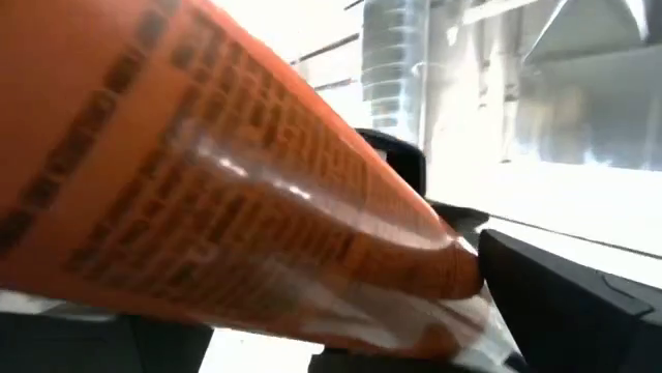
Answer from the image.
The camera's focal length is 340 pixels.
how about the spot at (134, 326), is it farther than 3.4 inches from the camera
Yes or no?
No.

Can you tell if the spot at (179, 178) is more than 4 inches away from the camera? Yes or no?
No.

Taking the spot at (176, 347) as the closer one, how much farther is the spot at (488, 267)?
1.0 inches.

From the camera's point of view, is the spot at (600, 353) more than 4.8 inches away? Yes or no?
No.

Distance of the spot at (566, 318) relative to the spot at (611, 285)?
0.4 inches.

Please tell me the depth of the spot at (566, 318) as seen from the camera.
2.8 inches.

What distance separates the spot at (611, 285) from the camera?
2.7 inches.

